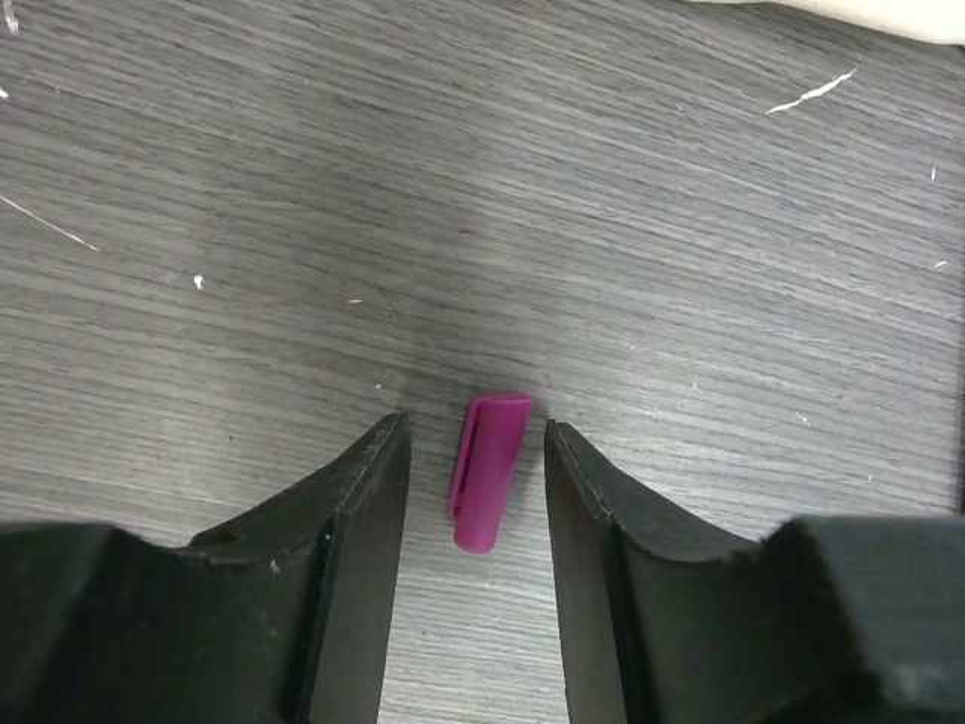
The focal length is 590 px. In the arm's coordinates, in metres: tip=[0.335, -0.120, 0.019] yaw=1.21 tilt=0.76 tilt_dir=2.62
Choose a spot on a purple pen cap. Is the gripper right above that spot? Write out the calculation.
Purple pen cap: pixel (498, 418)
Spot straight below the gripper: (473, 431)
Offset right in the picture ≈ 0.006 m
Offset up in the picture ≈ 0.003 m
Picture right, in the arm's axes = (cos(yaw), sin(yaw)) = (cos(1.21), sin(1.21)) = (0.353, 0.936)
Picture up, in the arm's axes = (-sin(yaw), cos(yaw)) = (-0.936, 0.353)
Move = offset right × picture right + offset up × picture up = 0.006 × (0.353, 0.936) + 0.003 × (-0.936, 0.353) = (-0.001, 0.007) m
New position = tip + move = (0.335, -0.120) + (-0.001, 0.007) = (0.334, -0.113) m
Length of the move = √((-0.001)² + 0.007²) = 0.007 m
Lined up (within 0.02 m)? 0.007 < 0.02, so yes
